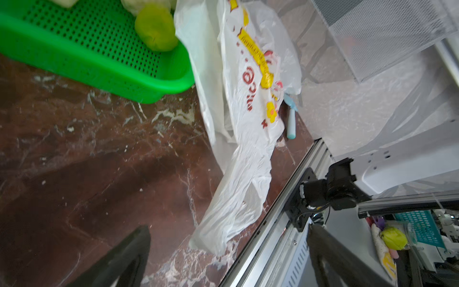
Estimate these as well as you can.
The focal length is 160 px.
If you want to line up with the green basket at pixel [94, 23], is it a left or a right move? left
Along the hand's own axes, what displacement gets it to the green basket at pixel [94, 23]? left 22.4 centimeters, then up 13.4 centimeters, then forward 26.2 centimeters
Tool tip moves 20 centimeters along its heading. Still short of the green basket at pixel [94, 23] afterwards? yep
